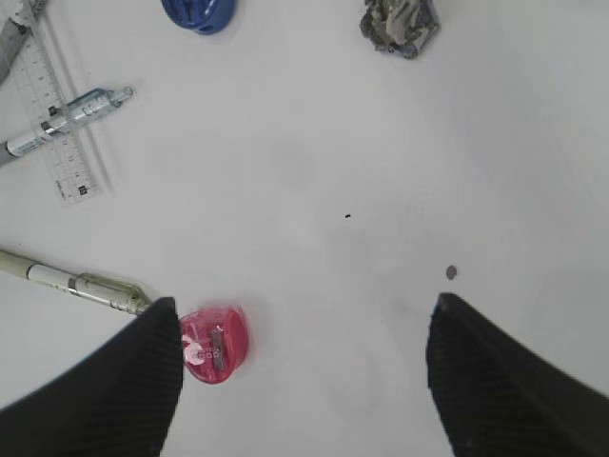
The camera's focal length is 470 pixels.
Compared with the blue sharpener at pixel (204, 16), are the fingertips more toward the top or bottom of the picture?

Bottom

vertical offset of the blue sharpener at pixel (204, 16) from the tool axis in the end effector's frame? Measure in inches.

Up 2.5 inches

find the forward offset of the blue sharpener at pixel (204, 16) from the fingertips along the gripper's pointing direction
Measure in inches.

6.2 inches

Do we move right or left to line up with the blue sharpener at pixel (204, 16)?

Left

